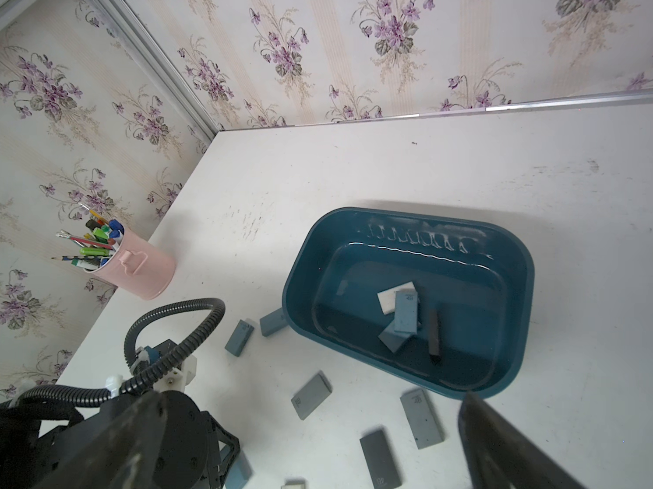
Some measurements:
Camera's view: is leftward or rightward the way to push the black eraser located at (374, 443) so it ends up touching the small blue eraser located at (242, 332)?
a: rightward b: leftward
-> b
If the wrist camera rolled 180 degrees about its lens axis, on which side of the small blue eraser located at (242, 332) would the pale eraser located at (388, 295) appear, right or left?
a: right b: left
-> b
